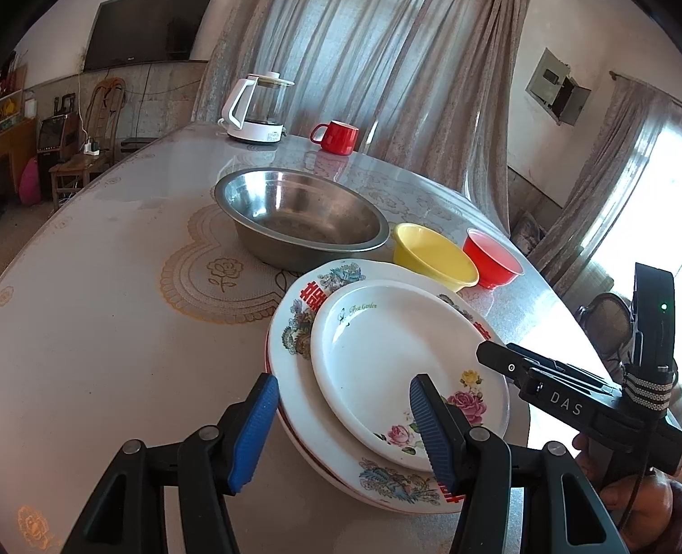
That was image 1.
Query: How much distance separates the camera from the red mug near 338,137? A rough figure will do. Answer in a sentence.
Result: The red mug near 338,137 lies at roughly 677 mm from the camera.
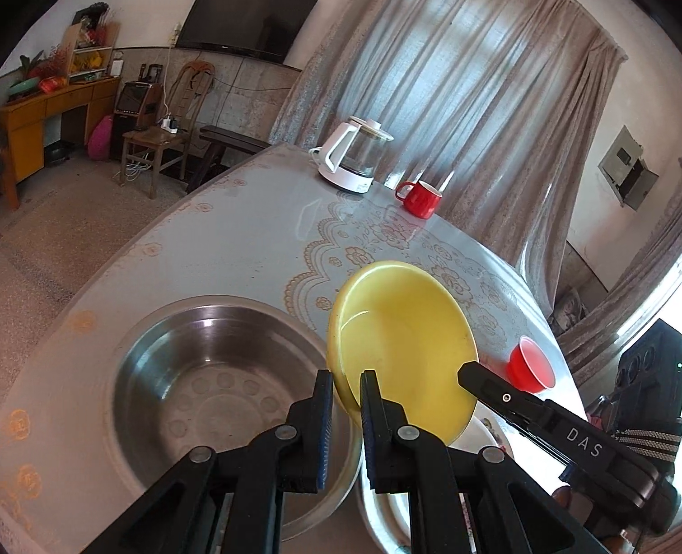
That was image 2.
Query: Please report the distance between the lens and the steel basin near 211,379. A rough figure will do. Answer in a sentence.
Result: The steel basin near 211,379 has a depth from the camera of 200 mm.
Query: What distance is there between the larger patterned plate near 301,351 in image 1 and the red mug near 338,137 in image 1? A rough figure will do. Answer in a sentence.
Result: The larger patterned plate near 301,351 in image 1 and the red mug near 338,137 in image 1 are 675 mm apart.
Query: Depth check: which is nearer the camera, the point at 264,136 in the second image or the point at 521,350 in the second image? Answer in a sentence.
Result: For the point at 264,136 in the second image versus the point at 521,350 in the second image, closer to the camera is the point at 521,350 in the second image.
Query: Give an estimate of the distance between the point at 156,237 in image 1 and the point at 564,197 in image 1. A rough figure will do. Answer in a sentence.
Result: The direct distance between the point at 156,237 in image 1 and the point at 564,197 in image 1 works out to 3510 mm.
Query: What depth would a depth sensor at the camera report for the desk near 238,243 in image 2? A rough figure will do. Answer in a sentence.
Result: By my estimate, the desk near 238,243 in image 2 is 344 mm from the camera.
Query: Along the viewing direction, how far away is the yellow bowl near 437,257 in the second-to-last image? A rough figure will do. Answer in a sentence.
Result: The yellow bowl near 437,257 in the second-to-last image is at a depth of 360 mm.
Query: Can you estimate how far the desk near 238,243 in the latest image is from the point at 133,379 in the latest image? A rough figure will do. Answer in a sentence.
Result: Measured in 3D, the distance from the point at 133,379 in the latest image to the desk near 238,243 in the latest image is 235 mm.
